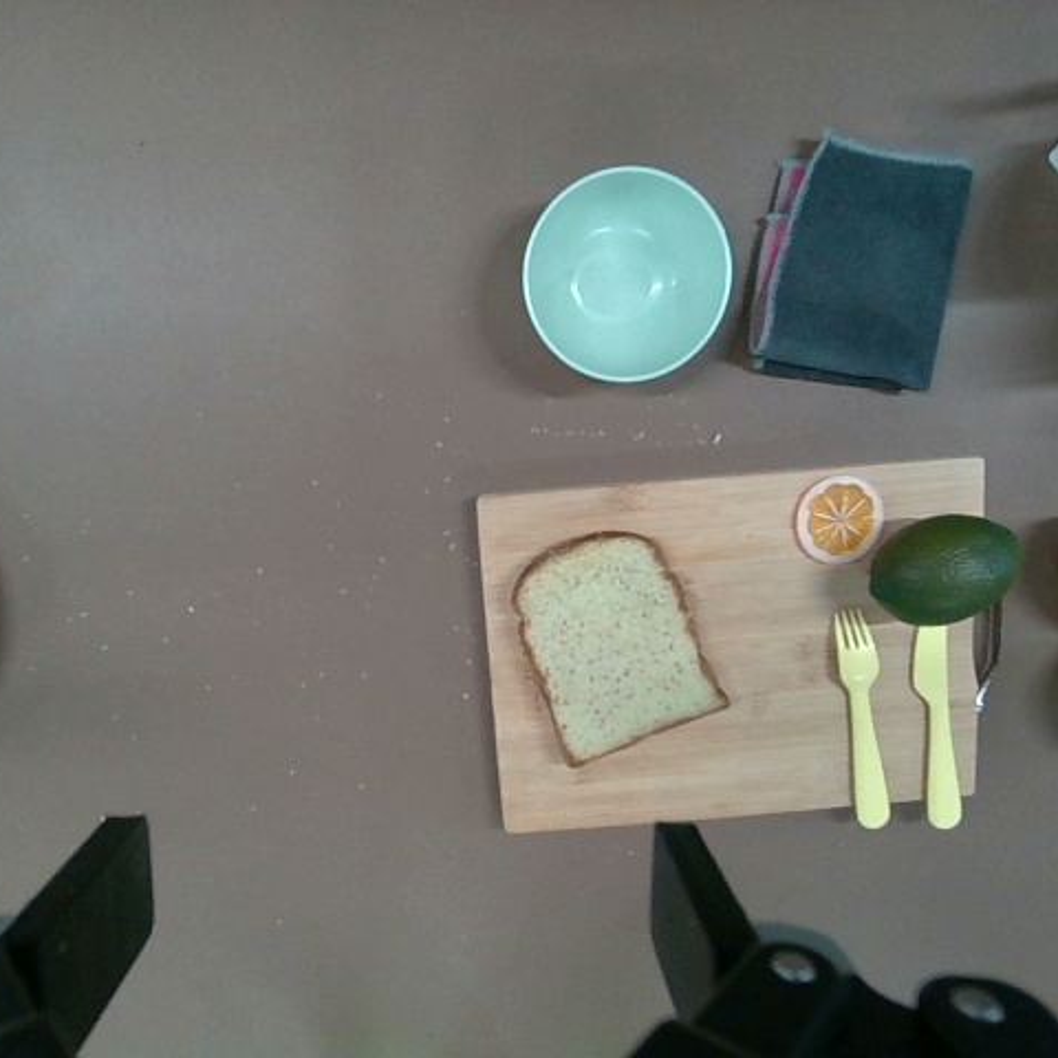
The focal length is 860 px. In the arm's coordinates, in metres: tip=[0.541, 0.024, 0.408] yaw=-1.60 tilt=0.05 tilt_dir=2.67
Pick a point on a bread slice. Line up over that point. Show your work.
Bread slice: pixel (620, 671)
Going straight down, the gripper lands at: (456, 525)
Error right in the image ≈ 0.107 m
Error up in the image ≈ -0.091 m
Image right, in the arm's axes = (cos(yaw), sin(yaw)) = (cos(-1.60), sin(-1.60)) = (-0.029, -1.000)
Image up, in the arm's axes = (-sin(yaw), cos(yaw)) = (1.000, -0.029)
Move = error right * image right + error up * image up = 0.107 * (-0.029, -1.000) + (-0.091) * (1.000, -0.029) = (-0.094, -0.104) m
Goal = tip + move = (0.541, 0.024) + (-0.094, -0.104) = (0.447, -0.080) m
Distance to move = sqrt((-0.094)^2 + (-0.104)^2) = 0.140 m
Lined up before moving (within 0.02 m)? 0.140 >= 0.02, so no
